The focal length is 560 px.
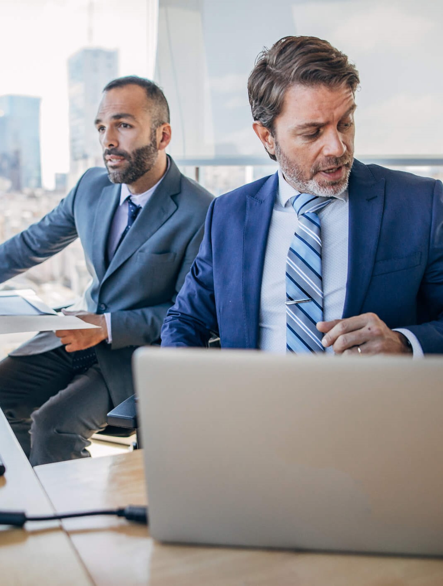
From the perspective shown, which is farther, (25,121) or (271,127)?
(25,121)

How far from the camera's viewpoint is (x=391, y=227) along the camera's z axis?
1471mm

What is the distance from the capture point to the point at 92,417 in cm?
190

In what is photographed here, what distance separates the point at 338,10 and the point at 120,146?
3.29 feet

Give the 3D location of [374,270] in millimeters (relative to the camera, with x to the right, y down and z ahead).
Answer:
(391, -57, 1444)

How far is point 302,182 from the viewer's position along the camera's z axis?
1.54 m

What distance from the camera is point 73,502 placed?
835mm

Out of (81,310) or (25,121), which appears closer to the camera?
(81,310)

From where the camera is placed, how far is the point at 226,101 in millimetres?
2510

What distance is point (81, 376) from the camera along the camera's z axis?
203 centimetres

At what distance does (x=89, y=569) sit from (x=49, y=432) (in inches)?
48.2

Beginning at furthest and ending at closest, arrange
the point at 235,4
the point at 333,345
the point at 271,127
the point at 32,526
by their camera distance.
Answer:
the point at 235,4 → the point at 271,127 → the point at 333,345 → the point at 32,526

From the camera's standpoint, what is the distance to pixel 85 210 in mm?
2277

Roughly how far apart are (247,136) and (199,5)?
62 cm

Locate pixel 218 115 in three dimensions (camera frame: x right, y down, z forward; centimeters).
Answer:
(-1, -80, 254)

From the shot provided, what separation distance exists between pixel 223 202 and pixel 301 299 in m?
0.42

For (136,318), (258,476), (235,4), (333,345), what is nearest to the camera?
(258,476)

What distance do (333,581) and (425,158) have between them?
1.97 meters

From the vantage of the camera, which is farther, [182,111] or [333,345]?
[182,111]

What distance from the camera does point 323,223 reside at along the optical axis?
4.98 ft

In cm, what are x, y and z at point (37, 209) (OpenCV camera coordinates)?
(-96, -44, 295)

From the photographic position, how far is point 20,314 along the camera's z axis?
4.71 feet

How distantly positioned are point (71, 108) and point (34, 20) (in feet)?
1.42
